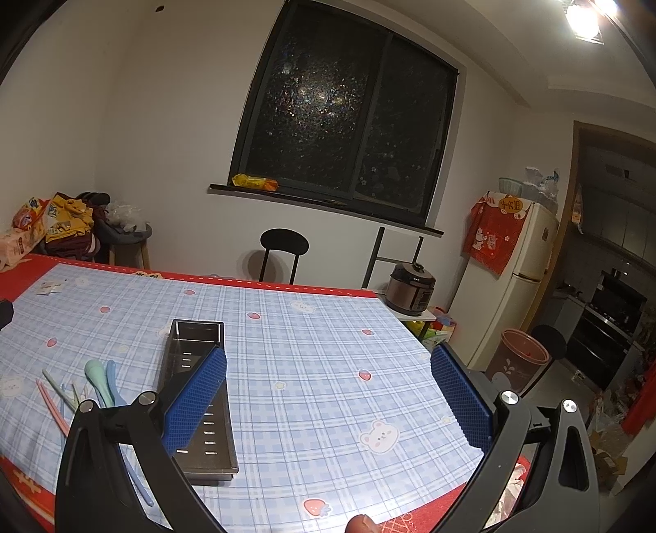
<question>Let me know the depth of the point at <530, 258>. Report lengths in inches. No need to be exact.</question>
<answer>~50 inches.</answer>
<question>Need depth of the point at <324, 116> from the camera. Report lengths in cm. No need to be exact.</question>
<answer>~131 centimeters.</answer>
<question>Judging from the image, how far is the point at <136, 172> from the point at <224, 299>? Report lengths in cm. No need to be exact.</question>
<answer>~108 centimeters.</answer>
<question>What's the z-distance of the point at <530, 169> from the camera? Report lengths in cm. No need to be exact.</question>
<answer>~123 centimeters.</answer>
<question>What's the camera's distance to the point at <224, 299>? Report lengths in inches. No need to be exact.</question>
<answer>~23 inches.</answer>
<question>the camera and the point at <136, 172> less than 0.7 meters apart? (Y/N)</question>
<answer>N.</answer>
